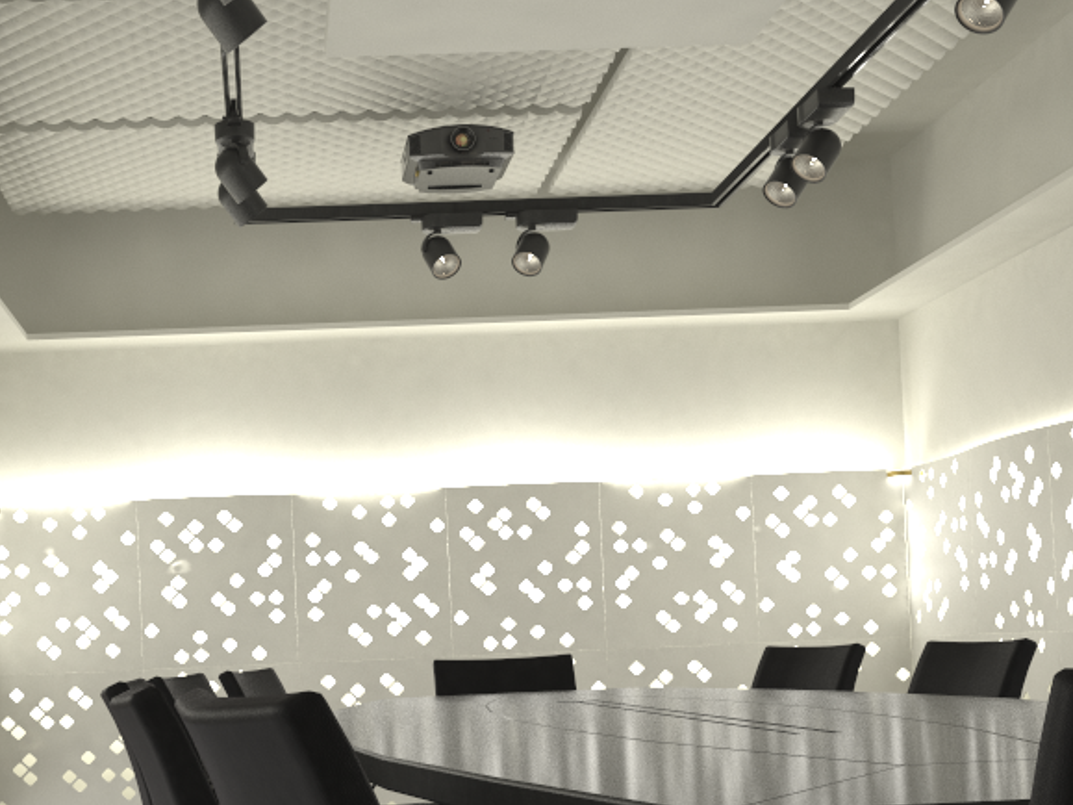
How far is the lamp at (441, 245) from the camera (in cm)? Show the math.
Edge pixels: (446, 212), (446, 280)
Actual size ≈ 20.0 cm
Size in pixels = 280 - 212 = 68 px
Focal length ≈ 1640 px
Distance from the camera = focal length · actual size / size in pixels = 1640 · 20.0 / 68 = 482.4 cm
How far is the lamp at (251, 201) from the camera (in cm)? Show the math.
Edge pixels: (234, 149), (241, 225)
Actual size ≈ 19.3 cm
Size in pixels = √((241 - 234)² + (225 - 149)²) = 76 px
Distance from the camera = focal length · actual size / size in pixels = 1640 · 19.3 / 76 = 416.5 cm
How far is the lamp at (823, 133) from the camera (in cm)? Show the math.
Edge pixels: (831, 86), (804, 181)
Actual size ≈ 23.7 cm
Size in pixels = √((831 - 804)² + (181 - 86)²) = 99 px
Distance from the camera = focal length · actual size / size in pixels = 1640 · 23.7 / 99 = 392.6 cm
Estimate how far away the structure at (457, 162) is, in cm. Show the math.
Edge pixels: (402, 158), (512, 156)
Actual size ≈ 34.9 cm
Size in pixels = √((512 - 402)² + (158 - 156)²) = 110 px
Distance from the camera = focal length · actual size / size in pixels = 1640 · 34.9 / 110 = 520.3 cm
